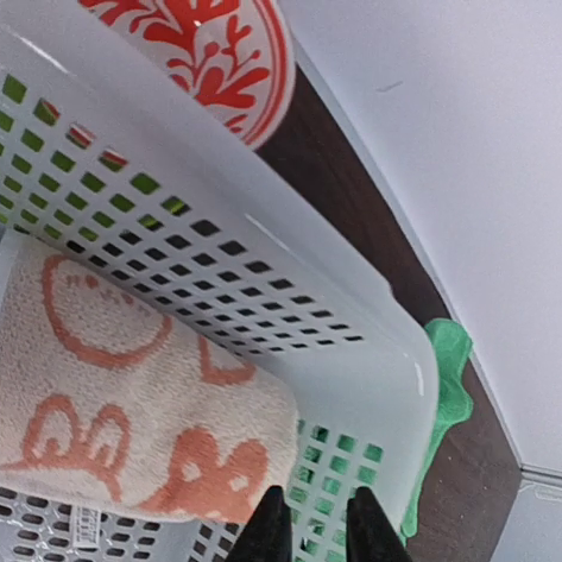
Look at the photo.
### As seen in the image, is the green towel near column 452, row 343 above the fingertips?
Yes.

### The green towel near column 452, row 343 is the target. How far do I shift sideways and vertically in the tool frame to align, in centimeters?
Right: 11.5 centimeters; down: 8.7 centimeters.

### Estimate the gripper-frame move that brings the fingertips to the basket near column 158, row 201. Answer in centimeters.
Left: 4.2 centimeters; up: 7.0 centimeters; forward: 3.5 centimeters.

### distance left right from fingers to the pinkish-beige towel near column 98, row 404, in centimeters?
Left: 7.1 centimeters.

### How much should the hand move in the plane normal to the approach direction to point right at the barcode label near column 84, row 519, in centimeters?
Left: 10.9 centimeters; down: 6.8 centimeters.

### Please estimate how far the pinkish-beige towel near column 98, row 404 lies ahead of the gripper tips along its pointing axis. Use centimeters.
About 2.4 centimeters.

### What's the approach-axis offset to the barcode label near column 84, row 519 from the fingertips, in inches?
About 1.0 inches.

